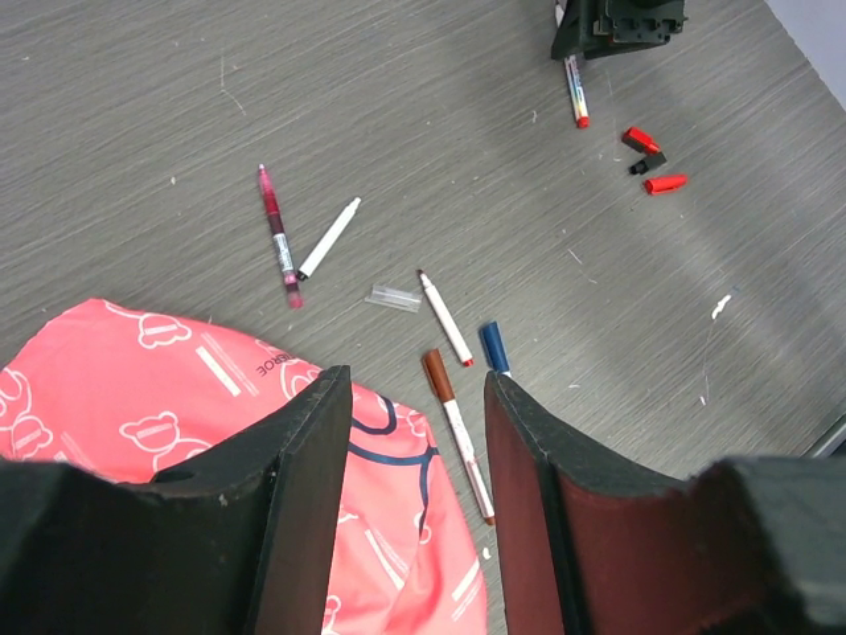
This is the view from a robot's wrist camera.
Prompt: If tape were laid horizontally from the left edge of the picture, which would it reach only using more tape, the red-tipped pen located at (446, 319) or the pink pen located at (276, 232)?
Response: the red-tipped pen

Prompt: In a swap of the pink pen located at (276, 232) and the red-tipped pen located at (446, 319), is the red-tipped pen located at (446, 319)'s trip across the image toward the right or left?
Response: left

Prompt: Working rightmost-first in the camera view, which should be grasped before the other, the brown-capped pen located at (458, 430) or the white pen located at (329, 238)?
Response: the brown-capped pen

Prompt: Someone named the side of the blue-capped pen located at (493, 347) that the white pen located at (329, 238) is on and got it wrong. Which side did they name, left or right?
Response: right

